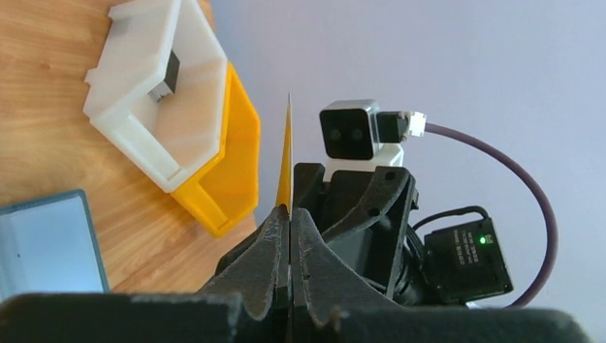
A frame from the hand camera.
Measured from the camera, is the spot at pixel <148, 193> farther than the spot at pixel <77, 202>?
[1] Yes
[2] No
1
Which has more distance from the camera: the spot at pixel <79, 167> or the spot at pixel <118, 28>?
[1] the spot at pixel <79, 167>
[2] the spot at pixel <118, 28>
2
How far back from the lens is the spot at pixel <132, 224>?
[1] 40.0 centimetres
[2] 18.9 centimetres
1
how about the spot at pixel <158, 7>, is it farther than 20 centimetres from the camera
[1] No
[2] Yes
2
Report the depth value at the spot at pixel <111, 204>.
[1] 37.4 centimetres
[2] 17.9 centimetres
1
